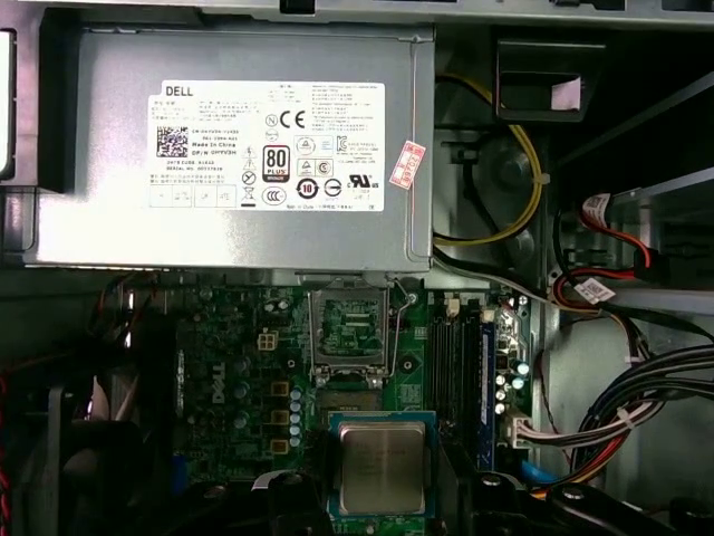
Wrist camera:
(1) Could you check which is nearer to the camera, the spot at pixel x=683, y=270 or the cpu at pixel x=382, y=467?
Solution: the cpu at pixel x=382, y=467
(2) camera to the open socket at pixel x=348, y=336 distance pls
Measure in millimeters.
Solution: 285 mm
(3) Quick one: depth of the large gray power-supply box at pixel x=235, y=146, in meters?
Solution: 0.144 m
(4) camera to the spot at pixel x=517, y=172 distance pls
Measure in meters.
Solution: 0.300 m
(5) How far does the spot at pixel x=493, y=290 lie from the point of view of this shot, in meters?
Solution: 0.289 m
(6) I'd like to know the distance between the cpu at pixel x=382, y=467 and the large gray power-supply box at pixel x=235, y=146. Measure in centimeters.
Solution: 11.8 cm
